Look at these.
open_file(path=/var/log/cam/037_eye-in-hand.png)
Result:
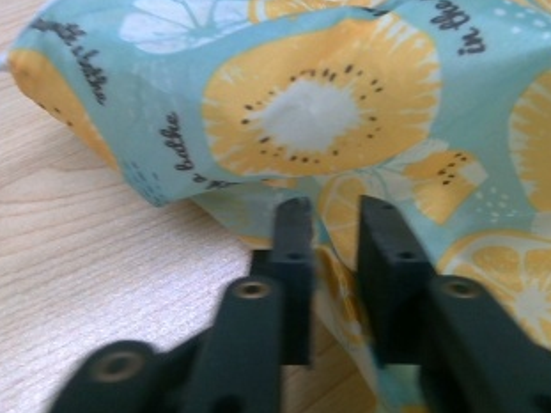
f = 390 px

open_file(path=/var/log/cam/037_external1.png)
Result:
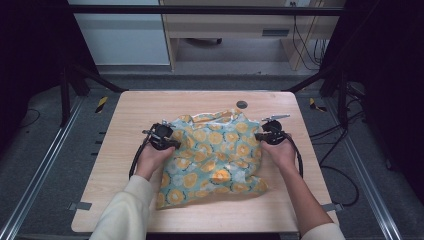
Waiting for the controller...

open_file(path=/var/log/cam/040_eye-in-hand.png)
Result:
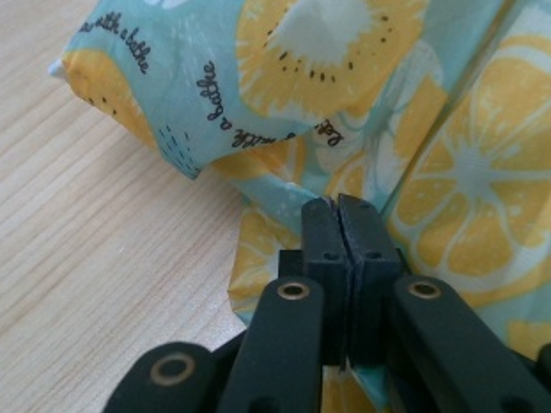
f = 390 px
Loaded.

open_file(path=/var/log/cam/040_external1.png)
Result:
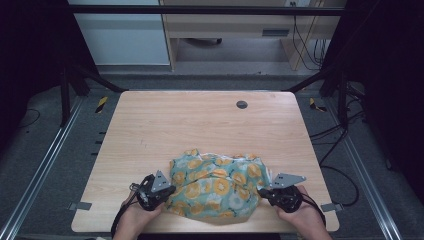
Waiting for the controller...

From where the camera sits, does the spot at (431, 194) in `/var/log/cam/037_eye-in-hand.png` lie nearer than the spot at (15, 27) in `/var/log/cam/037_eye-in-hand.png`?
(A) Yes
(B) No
(A) Yes
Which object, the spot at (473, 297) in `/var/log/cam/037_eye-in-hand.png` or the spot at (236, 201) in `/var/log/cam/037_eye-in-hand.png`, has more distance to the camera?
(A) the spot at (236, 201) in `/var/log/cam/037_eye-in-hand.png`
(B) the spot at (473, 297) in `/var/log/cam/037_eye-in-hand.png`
(A) the spot at (236, 201) in `/var/log/cam/037_eye-in-hand.png`
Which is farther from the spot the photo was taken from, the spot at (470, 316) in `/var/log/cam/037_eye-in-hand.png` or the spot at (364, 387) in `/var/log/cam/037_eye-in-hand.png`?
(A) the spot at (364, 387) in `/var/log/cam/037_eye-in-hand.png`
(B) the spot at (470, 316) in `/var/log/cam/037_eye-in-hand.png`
(A) the spot at (364, 387) in `/var/log/cam/037_eye-in-hand.png`
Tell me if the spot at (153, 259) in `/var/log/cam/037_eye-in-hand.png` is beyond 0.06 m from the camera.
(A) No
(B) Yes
(B) Yes
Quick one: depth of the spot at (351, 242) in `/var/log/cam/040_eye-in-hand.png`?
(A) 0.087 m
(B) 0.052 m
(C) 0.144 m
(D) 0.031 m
(A) 0.087 m
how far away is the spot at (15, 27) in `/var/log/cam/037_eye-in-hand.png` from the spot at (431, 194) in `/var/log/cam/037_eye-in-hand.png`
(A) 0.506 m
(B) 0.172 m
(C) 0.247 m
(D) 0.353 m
(B) 0.172 m
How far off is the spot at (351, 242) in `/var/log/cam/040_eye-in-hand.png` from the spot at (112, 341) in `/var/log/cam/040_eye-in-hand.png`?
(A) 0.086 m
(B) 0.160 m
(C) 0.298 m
(A) 0.086 m
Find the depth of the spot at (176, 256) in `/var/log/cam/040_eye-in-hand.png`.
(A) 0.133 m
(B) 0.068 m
(A) 0.133 m
